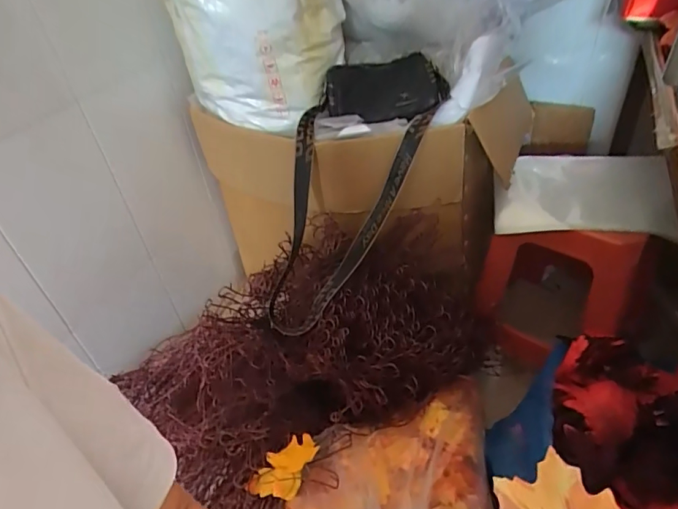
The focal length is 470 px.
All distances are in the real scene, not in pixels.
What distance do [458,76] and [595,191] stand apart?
1.311ft

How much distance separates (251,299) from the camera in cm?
105.5

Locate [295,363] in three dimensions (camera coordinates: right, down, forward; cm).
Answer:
(-8.6, 21.3, 92.1)

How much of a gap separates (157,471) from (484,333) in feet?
3.20

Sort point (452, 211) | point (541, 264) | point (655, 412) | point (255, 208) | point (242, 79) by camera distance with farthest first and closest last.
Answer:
point (541, 264) → point (255, 208) → point (452, 211) → point (242, 79) → point (655, 412)

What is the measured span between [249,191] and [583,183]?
31.86 inches

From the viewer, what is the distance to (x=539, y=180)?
3.515 feet

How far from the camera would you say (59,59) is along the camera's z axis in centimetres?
93.0

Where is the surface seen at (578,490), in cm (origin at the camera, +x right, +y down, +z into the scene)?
(15.8, 15.6, 31.1)

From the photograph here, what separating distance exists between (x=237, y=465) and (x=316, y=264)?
448mm

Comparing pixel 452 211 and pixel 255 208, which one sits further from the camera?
pixel 255 208

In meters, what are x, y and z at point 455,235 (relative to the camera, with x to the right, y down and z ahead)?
(0.266, -0.044, 1.073)

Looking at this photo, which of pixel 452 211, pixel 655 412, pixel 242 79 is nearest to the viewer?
pixel 655 412

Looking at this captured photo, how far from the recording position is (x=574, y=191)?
105.0 cm

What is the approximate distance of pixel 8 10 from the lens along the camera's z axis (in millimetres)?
885

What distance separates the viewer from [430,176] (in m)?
0.95

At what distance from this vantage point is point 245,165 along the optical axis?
1.16 meters

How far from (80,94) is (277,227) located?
0.54 metres

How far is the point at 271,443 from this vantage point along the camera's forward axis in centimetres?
89.7

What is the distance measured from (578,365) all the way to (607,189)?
407mm

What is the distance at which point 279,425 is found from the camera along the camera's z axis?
93.0 centimetres

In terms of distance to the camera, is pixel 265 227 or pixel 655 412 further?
pixel 265 227

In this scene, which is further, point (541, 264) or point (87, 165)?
point (541, 264)
